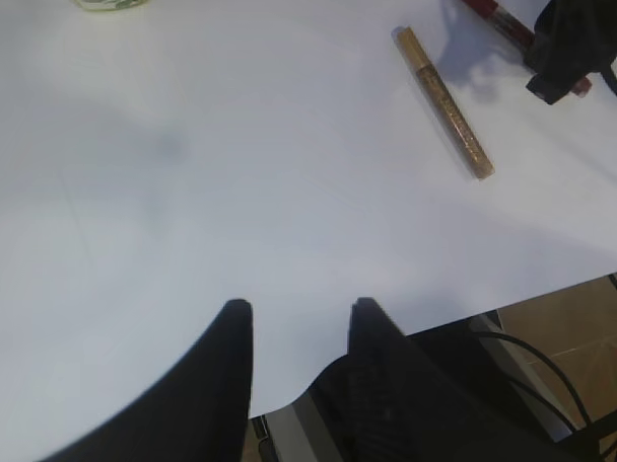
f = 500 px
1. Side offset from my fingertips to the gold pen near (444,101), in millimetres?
Right by 110 millimetres.
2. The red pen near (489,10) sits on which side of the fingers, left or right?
Right.
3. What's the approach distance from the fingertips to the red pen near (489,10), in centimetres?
Roughly 30.9 centimetres.
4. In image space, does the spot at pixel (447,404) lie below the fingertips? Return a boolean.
True.
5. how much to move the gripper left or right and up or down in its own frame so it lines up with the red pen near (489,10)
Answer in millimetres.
Right by 145 millimetres and up by 72 millimetres.
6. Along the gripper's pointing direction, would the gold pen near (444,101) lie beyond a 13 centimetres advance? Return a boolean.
True
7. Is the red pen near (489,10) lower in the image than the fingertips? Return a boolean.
False.
